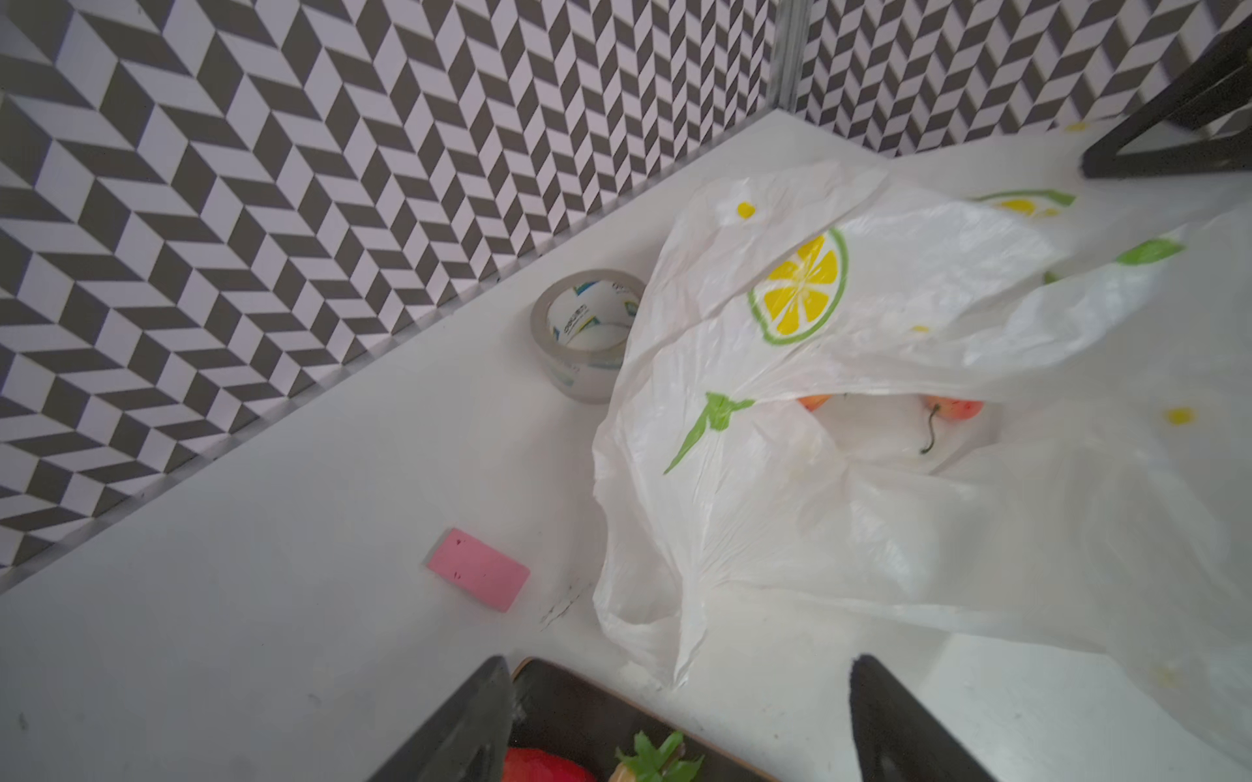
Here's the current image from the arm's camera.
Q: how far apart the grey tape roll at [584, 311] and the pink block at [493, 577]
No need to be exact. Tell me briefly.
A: Somewhere around 22 centimeters.
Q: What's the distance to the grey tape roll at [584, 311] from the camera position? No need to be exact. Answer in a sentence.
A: The camera is 39 centimeters from the grey tape roll at [584, 311].
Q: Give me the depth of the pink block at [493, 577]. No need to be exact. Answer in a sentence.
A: The camera is 29 centimeters from the pink block at [493, 577].
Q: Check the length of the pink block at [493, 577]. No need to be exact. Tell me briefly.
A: Roughly 6 centimeters.
